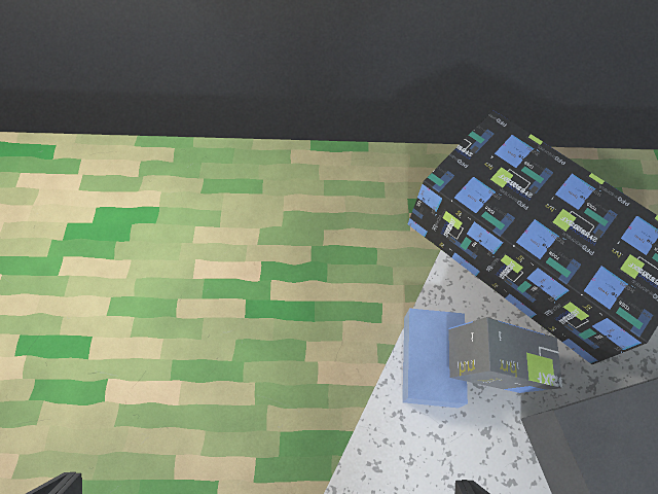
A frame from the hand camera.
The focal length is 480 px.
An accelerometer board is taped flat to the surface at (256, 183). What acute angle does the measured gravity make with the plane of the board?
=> approximately 90 deg
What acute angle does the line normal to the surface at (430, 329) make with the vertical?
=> approximately 0 deg
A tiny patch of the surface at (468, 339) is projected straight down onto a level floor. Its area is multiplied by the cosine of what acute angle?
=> approximately 63 deg
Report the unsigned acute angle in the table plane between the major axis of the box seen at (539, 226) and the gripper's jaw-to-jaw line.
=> approximately 41 deg
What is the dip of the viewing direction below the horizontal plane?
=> approximately 65 deg
